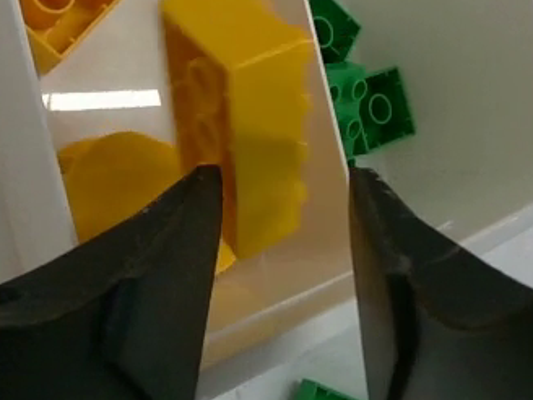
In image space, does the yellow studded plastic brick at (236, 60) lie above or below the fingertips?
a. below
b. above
b

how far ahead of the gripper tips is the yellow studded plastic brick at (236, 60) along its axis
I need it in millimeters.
12 millimeters.

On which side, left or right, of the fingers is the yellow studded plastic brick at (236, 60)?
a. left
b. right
a

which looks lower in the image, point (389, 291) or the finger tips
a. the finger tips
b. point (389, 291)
b

